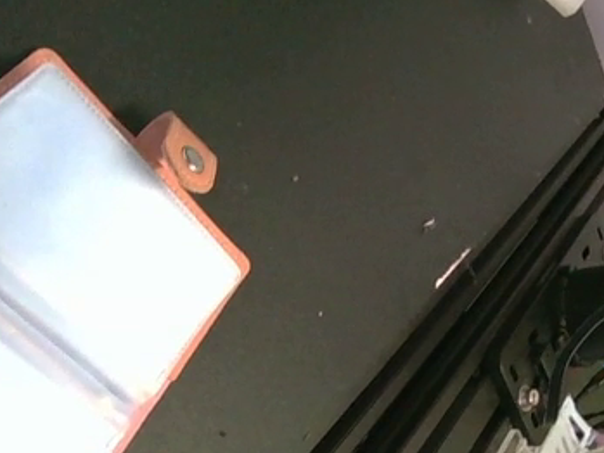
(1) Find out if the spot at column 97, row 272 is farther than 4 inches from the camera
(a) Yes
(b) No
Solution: a
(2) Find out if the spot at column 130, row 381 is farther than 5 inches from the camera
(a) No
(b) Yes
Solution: b
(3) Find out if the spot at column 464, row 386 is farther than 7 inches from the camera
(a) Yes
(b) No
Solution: a
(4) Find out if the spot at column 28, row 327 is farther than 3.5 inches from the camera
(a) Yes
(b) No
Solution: a
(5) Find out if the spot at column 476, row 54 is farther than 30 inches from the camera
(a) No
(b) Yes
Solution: a
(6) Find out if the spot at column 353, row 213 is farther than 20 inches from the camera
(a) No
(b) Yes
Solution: a
